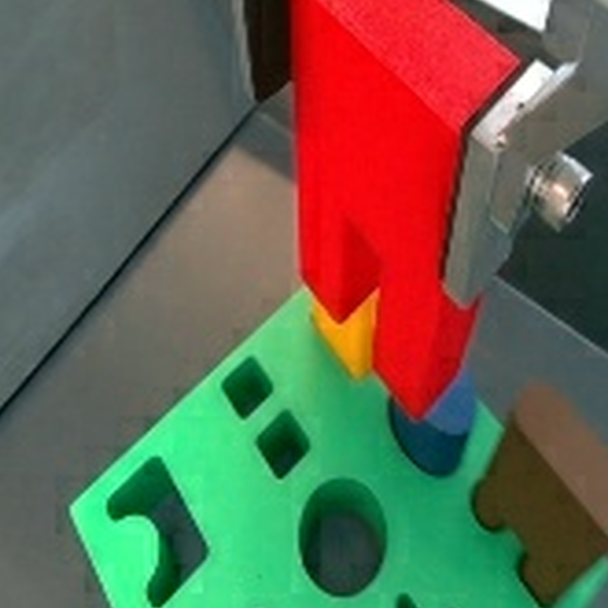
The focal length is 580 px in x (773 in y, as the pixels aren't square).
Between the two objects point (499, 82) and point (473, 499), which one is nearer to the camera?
point (499, 82)

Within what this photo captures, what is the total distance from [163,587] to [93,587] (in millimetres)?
61

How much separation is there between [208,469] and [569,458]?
0.212m

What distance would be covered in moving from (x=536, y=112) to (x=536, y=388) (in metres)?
0.180

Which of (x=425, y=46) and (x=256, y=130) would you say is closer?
(x=425, y=46)

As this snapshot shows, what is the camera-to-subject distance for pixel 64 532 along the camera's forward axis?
40.6 cm

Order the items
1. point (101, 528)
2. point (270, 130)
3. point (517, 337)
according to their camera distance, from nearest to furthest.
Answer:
point (101, 528) < point (517, 337) < point (270, 130)

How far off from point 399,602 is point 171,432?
0.161 metres

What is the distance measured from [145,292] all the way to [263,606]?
227 mm

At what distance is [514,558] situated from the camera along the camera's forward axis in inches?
12.99

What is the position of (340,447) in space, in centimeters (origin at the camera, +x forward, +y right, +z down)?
(36.4, 2.4, 6.7)

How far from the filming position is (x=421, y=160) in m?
0.135

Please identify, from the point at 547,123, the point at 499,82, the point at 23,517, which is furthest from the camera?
the point at 23,517

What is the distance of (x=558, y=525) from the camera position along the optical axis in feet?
0.871

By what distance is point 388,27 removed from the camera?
135 millimetres

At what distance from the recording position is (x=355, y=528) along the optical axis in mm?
388

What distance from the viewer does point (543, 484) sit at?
0.261 m

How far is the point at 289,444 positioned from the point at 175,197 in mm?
206

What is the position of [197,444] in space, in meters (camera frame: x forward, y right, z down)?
(0.371, -0.067, 0.066)

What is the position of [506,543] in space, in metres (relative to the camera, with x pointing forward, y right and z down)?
(0.334, 0.119, 0.105)

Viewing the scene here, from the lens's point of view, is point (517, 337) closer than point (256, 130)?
Yes

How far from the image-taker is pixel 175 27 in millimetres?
514

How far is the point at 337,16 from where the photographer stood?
13.8 cm
